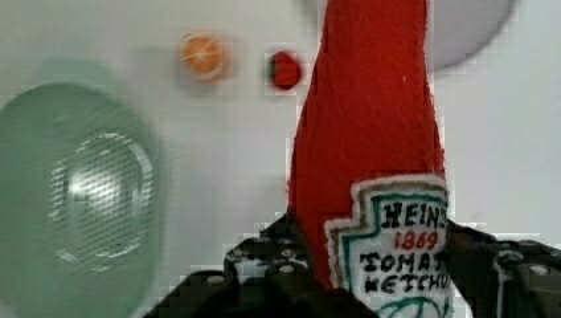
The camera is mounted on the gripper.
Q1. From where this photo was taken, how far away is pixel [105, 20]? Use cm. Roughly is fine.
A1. Roughly 47 centimeters.

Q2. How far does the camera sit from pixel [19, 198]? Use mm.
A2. 445 millimeters.

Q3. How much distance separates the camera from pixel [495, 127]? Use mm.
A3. It's 452 millimeters away.

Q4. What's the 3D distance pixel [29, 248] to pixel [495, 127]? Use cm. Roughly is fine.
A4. Around 53 centimeters, point to point.

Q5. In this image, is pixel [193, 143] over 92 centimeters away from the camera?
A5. nope

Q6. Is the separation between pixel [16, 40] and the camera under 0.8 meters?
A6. yep

